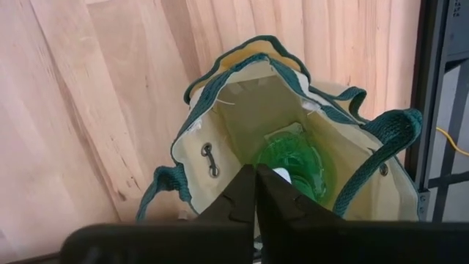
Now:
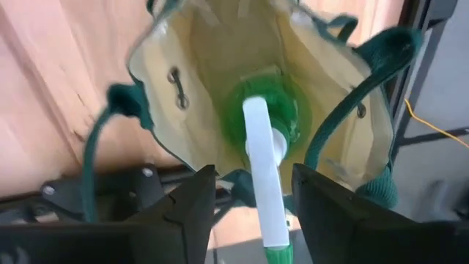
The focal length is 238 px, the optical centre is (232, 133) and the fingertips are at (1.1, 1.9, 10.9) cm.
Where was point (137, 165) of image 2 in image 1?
[171, 220]
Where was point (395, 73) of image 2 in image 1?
[402, 149]
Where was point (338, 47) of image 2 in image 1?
[348, 124]
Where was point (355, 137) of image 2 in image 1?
[382, 192]
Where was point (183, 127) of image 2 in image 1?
[214, 192]
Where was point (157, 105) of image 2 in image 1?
[194, 180]
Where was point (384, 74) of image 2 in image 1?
[394, 148]
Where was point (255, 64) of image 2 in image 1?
[278, 124]
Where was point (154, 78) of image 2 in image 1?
[191, 157]
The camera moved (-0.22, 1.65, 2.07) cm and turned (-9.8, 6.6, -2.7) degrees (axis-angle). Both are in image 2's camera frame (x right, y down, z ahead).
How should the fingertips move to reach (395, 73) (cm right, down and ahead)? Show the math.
Same point in image 1: (402, 149)
Lens distortion: small
With the camera's turn undone = (402, 149) rotated by (9.8, -6.6, 2.7) degrees = (364, 115)
Parallax in y = 115 - 73 = 42 px
Pixels from centre = 115 - 133 = -18 px
Depth = (focal length * move down - pixels from centre * move ahead) / parallax = (238 * 1.65 - (-18) * 2.07) / 42 = (392.7 - (-37.26)) / 42 = 429.96 / 42 = 10.2 cm
Right of the camera = (x - centre x) * depth / focal length = (395 - 232) * 10.2 / 238 = 7.0 cm
Down from the camera = (y - centre y) * depth / focal length = (73 - 133) * 10.2 / 238 = -2.6 cm
From the fingertips = (right, down, depth) - fingertips = (7.0, -2.6, 10.2) - (1.1, 1.9, 10.9) = (5.9, -4.5, -0.7) cm
Between the fingers? no
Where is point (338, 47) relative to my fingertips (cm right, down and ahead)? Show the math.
Same point in image 1: (348, 124)
Lens distortion: small
With the camera's turn undone = (348, 124) rotated by (9.8, -6.6, 2.7) degrees = (319, 89)
Parallax in y = 89 - 47 = 42 px
Pixels from centre = 89 - 133 = -44 px
Depth = (focal length * move down - pixels from centre * move ahead) / parallax = (238 * 1.65 - (-44) * 2.07) / 42 = (392.7 - (-91.08)) / 42 = 483.78 / 42 = 11.5 cm
Right of the camera = (x - centre x) * depth / focal length = (338 - 232) * 11.5 / 238 = 5.1 cm
Down from the camera = (y - centre y) * depth / focal length = (47 - 133) * 11.5 / 238 = -4.2 cm
From the fingertips = (right, down, depth) - fingertips = (5.1, -4.2, 11.5) - (1.1, 1.9, 10.9) = (4.0, -6.1, 0.6) cm
Between the fingers? no
